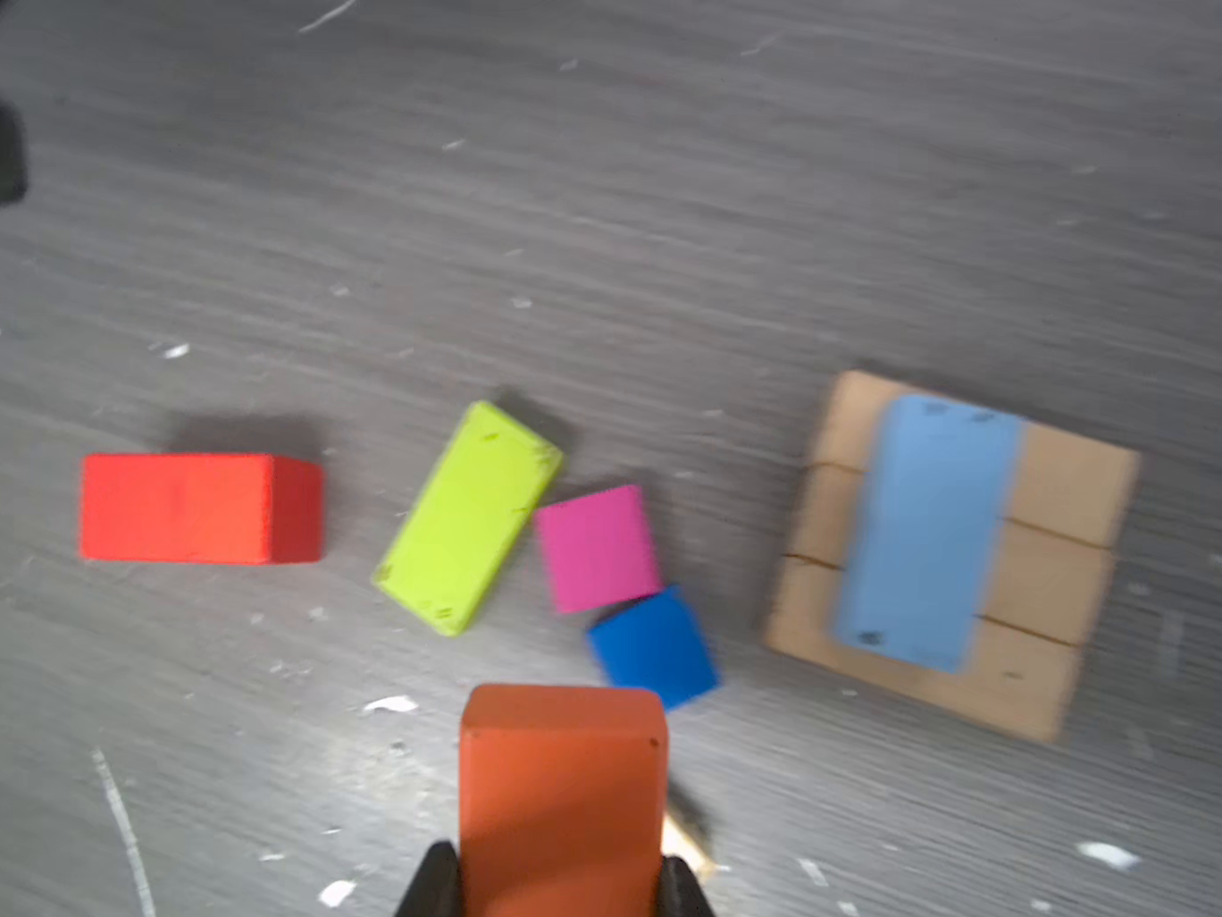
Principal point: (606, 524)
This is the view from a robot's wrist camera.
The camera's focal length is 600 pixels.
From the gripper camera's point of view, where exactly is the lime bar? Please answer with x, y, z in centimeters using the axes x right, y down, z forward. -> [-2.5, -2.0, 17.6]
